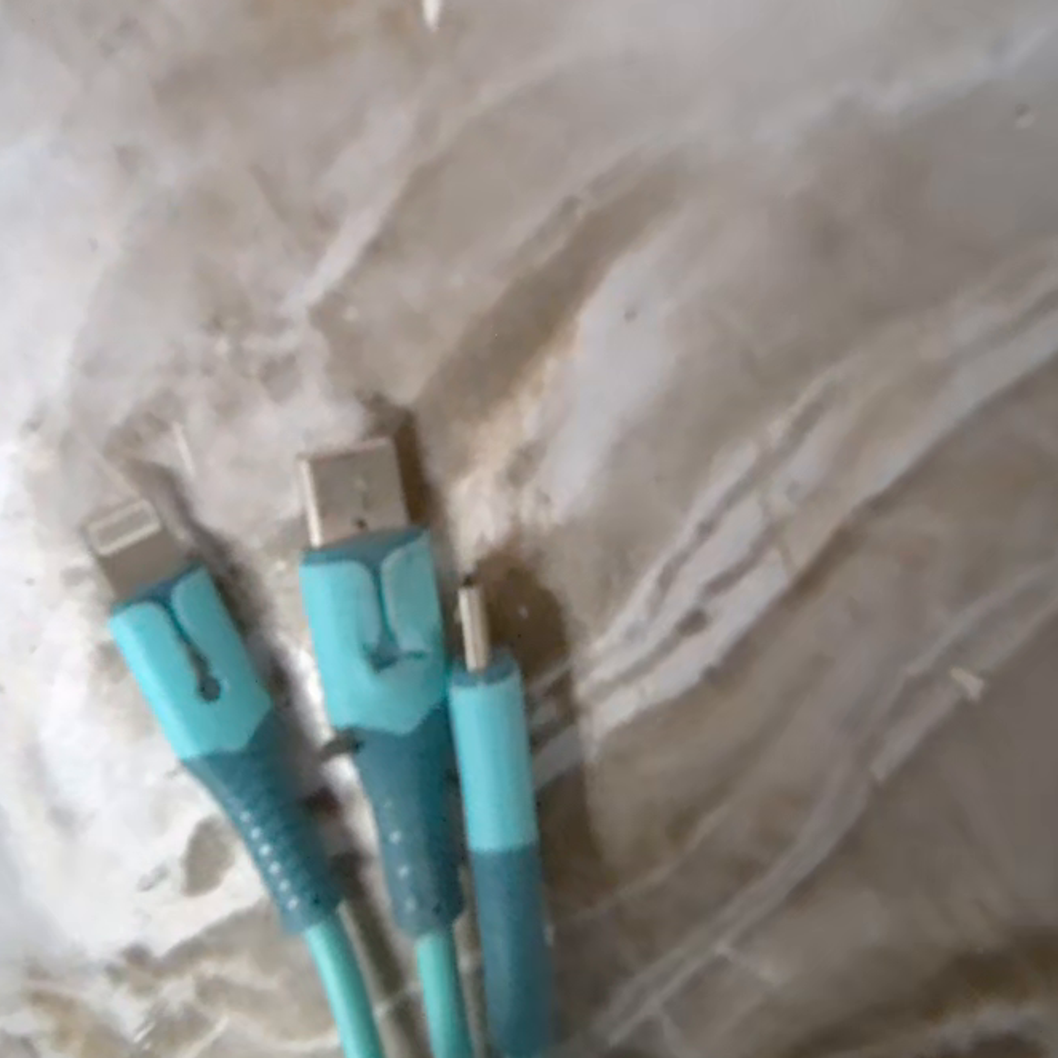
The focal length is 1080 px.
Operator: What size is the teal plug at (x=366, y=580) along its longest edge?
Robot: Around 4.0 cm
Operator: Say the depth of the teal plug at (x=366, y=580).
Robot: Around 8.5 cm
